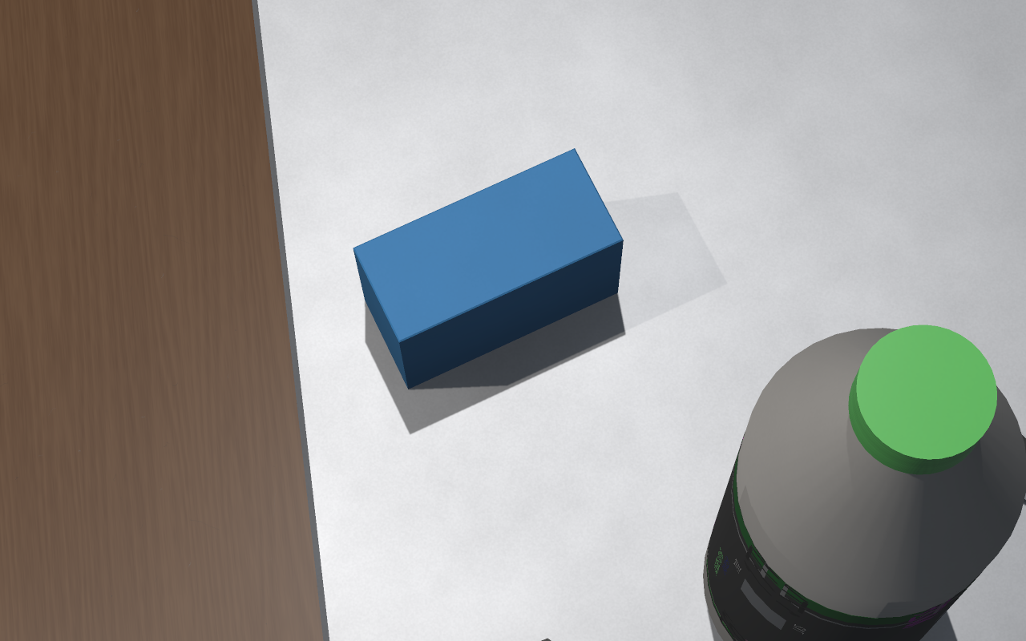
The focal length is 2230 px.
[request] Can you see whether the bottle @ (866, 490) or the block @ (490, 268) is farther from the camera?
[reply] The block, it's more distant.
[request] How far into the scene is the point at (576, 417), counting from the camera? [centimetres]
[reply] It's about 68.0 centimetres away.
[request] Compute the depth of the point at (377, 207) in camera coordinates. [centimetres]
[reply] Looks like 70.2 centimetres.
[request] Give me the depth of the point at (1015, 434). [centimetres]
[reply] Around 52.9 centimetres.
